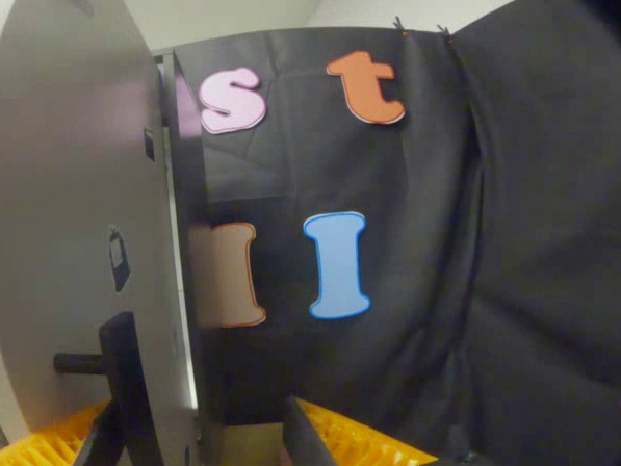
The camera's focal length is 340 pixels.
how far behind the spot at pixel (175, 139), depth-wise, is the spot at pixel (247, 133) in centimeters? Tell me briefly.
=> 43.4 cm, approximately.
From this vantage point, how far off is the spot at pixel (252, 434) in centimeters? Tell me briefly.
=> 75.3 cm.
Tell me the distance between the camera and the spot at pixel (232, 320). Use centimeters. Tell me briefly.
=> Roughly 84.5 cm.
What's the camera depth reading for the spot at pixel (274, 256) in centimeters? Tell me briefly.
=> About 86.7 cm.
